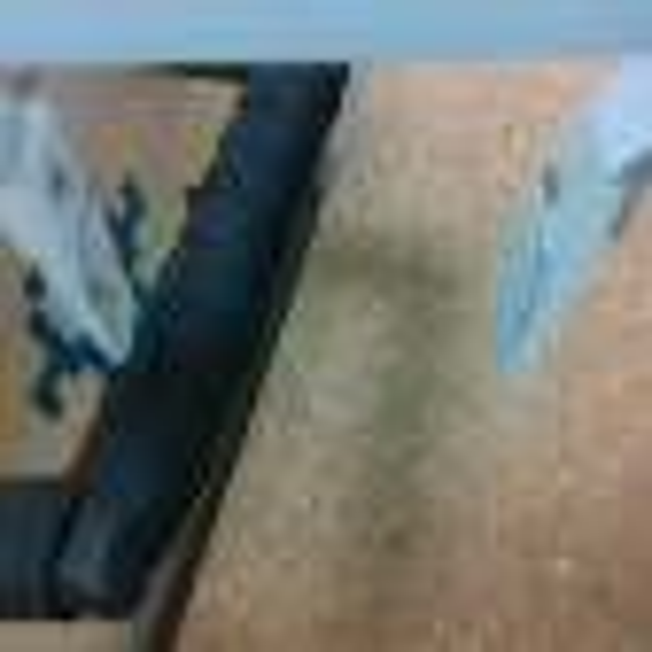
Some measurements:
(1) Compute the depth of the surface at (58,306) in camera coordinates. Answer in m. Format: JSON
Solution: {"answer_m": 0.260}
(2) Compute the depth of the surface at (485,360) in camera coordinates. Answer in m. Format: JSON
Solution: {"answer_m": 0.345}
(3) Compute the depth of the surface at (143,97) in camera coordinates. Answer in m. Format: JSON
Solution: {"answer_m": 0.293}
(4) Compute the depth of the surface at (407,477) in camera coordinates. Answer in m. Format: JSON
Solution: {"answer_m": 0.323}
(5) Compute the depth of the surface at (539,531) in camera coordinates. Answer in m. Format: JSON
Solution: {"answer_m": 0.301}
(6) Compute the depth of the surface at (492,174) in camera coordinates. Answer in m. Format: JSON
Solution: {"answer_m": 0.400}
